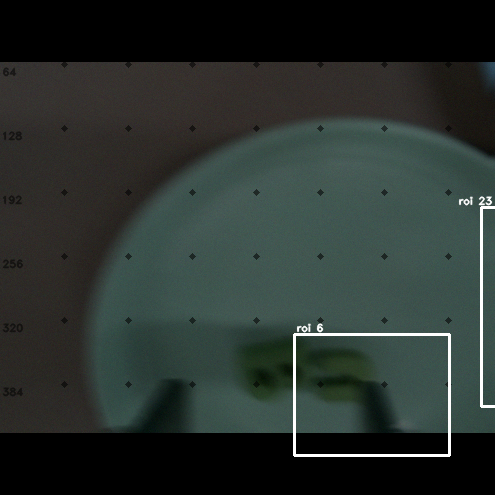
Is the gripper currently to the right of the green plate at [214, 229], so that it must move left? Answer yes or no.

Yes.

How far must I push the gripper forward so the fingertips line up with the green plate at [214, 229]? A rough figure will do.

Around 27 mm forward.

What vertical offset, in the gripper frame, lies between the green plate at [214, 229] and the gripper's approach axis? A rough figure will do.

Just 66 mm up.

